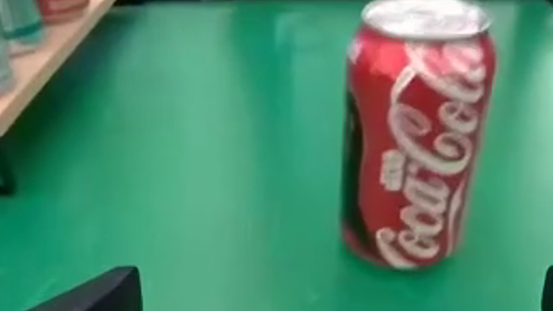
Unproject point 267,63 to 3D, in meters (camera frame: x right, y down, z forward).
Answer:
(-0.008, -0.087, 0.539)

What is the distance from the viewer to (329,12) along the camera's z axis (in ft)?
2.194

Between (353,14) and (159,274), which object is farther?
(353,14)

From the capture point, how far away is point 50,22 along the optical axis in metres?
0.480

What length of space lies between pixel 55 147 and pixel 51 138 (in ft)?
0.047

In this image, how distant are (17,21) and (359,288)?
30.9cm

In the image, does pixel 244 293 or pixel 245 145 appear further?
pixel 245 145

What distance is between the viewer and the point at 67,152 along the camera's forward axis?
0.409 m

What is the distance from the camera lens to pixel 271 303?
269mm

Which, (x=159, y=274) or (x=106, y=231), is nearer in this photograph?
(x=159, y=274)

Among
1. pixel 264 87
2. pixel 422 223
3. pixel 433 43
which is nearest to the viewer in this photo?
pixel 433 43

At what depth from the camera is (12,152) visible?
0.412m

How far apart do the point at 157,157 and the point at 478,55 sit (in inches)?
9.64

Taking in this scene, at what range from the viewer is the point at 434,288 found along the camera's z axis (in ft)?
0.888

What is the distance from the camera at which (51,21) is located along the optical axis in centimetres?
48.0

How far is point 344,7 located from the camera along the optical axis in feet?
2.247

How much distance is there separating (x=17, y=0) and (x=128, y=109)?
0.373 feet

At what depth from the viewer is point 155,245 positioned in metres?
0.312

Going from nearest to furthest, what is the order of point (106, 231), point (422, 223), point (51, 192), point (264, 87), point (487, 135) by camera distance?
point (422, 223)
point (106, 231)
point (51, 192)
point (487, 135)
point (264, 87)

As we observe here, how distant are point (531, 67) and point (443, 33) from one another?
0.328 metres

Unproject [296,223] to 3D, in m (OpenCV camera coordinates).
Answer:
(0.012, 0.040, 0.323)

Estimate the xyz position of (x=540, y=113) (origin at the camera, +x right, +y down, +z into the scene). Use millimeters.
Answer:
(205, -33, 424)

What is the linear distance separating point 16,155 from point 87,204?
0.097m
